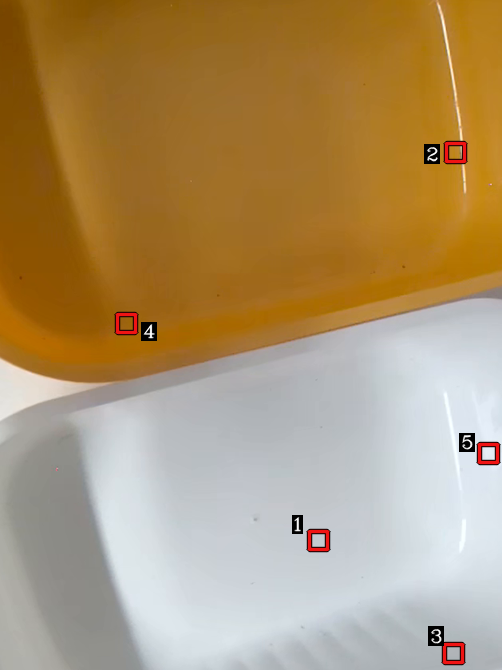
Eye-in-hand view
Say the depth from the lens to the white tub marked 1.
about 263 millimeters

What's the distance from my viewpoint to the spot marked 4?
about 239 millimeters

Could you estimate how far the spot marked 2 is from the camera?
about 295 millimeters

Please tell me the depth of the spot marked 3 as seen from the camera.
about 232 millimeters

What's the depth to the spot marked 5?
about 273 millimeters

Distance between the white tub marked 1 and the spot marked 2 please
about 194 millimeters

